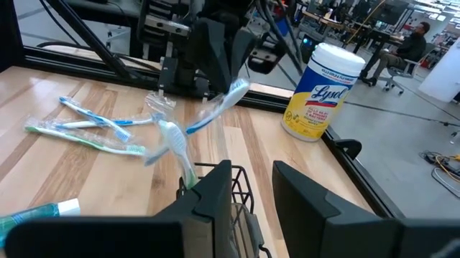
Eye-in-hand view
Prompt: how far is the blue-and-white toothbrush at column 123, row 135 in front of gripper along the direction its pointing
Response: approximately 290mm

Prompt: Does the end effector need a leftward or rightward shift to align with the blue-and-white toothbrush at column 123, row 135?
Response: left

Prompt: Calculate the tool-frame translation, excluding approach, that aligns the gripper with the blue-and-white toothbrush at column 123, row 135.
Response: 201mm to the left / 99mm down

